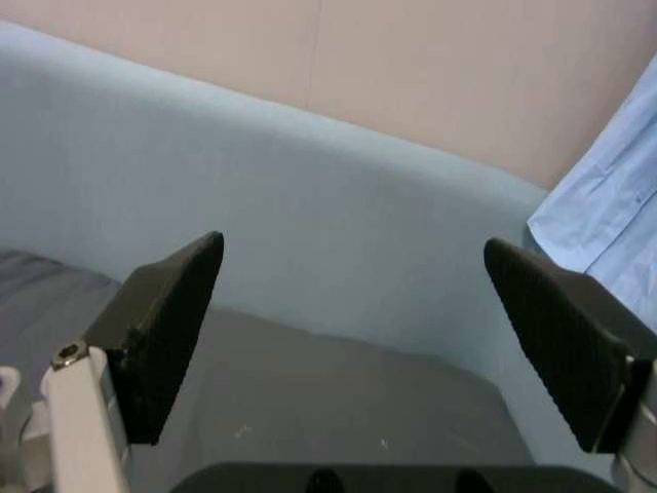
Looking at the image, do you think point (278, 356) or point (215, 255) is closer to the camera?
point (215, 255)

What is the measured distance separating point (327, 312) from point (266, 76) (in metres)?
0.448

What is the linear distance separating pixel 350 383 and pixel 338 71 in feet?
1.712

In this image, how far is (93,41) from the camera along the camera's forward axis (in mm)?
736

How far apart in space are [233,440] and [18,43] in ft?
2.329

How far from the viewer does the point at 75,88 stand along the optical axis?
2.198ft

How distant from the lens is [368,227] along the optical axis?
0.767 m

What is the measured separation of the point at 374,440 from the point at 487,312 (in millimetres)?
404

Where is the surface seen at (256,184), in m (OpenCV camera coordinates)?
(-0.153, -0.107, 0.732)

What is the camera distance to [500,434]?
0.721m

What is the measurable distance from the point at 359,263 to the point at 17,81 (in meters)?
0.763

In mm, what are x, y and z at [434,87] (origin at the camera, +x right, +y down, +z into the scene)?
(251, -279, 762)

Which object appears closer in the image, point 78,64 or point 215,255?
point 215,255

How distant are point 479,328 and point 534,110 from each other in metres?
0.413

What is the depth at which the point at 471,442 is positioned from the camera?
686mm

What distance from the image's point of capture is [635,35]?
71.1 centimetres

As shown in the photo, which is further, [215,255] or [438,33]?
[438,33]

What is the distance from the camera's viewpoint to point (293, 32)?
0.728 m

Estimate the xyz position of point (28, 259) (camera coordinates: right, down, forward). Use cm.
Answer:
(-67.4, 1.6, 74.7)

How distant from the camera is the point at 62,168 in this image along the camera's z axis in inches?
28.59

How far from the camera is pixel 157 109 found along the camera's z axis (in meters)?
0.690
